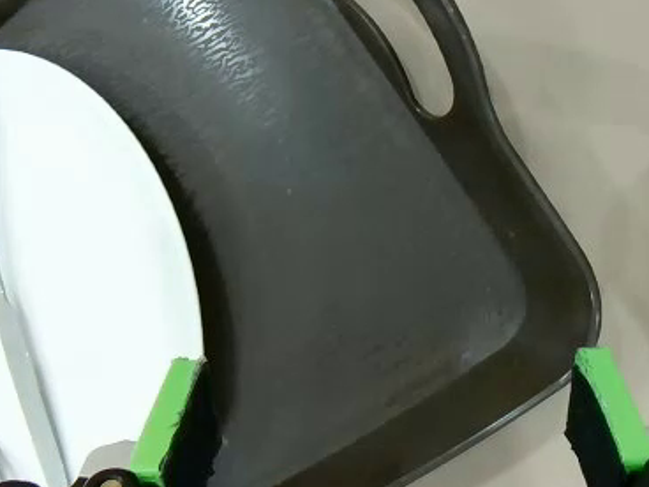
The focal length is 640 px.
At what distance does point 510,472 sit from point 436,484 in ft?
0.095

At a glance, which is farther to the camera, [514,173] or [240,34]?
[240,34]

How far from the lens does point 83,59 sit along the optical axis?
0.269 metres

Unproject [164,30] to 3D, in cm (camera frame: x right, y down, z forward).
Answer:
(-7.0, -9.0, 26.1)

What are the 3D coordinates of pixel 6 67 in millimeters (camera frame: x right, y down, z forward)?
(-143, -74, 253)

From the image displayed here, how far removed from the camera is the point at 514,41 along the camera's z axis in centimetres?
23.2

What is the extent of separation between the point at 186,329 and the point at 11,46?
0.168 meters

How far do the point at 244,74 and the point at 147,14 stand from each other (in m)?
0.056

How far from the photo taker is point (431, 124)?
232mm

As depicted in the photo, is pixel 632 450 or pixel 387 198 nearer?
pixel 632 450

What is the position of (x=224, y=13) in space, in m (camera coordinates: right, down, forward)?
(-0.043, -0.096, 0.256)

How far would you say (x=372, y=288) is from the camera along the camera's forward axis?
240 mm

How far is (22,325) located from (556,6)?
0.855ft

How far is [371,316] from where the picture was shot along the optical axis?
0.786 feet

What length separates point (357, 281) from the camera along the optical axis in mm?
241

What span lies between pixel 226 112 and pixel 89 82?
0.070 m

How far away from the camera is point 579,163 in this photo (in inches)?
8.91

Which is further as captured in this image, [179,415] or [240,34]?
[240,34]

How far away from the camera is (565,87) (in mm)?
228

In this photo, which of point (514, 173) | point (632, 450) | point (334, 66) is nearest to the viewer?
point (632, 450)

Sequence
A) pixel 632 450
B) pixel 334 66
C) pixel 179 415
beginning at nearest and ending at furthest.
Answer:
1. pixel 632 450
2. pixel 179 415
3. pixel 334 66

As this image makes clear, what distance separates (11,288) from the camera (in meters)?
0.259
